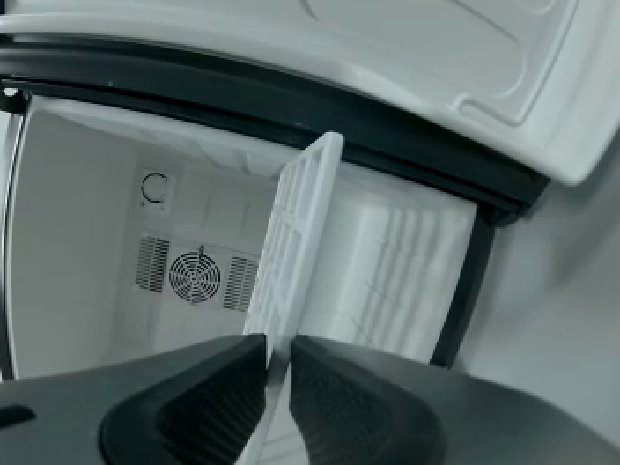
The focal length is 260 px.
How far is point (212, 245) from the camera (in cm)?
40.8
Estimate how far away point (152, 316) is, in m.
0.410
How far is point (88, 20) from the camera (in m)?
0.108
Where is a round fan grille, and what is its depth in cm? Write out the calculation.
Position in the image: (192, 275)
Edge pixels: (169, 278), (219, 278)
Apparent span = 219 - 169 = 50 px
Actual span ≈ 8.2 cm
Distance from the camera = focal length * actual span / apparent span = 260 * 8.2 / 50 = 42.6 cm
